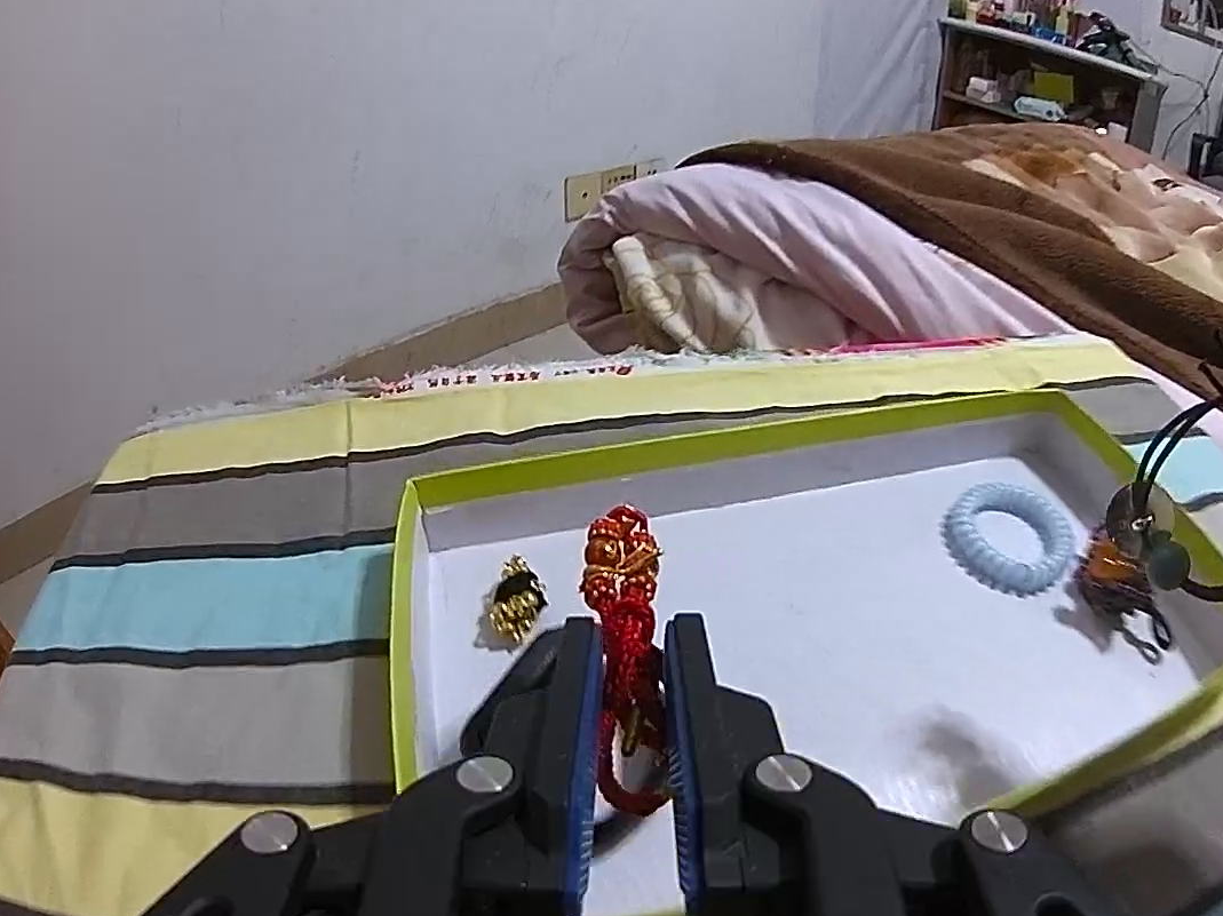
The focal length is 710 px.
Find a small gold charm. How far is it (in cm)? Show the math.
Location: (515, 602)
Endpoints: (499, 637), (532, 570)
Span in pixels = √((532 - 499)² + (637 - 570)²) = 75 px
Actual span ≈ 2.4 cm
Distance from the camera = focal length · actual span / span in pixels = 710 · 2.4 / 75 = 22.7 cm
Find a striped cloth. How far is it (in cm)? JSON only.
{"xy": [206, 619], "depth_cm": 21.3}
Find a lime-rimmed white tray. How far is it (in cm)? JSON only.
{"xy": [1064, 404], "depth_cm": 27.0}
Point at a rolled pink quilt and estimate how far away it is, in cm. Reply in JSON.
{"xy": [755, 276], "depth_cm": 56.1}
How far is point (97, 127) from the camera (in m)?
0.698
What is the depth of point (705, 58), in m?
1.345
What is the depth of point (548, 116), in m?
1.191
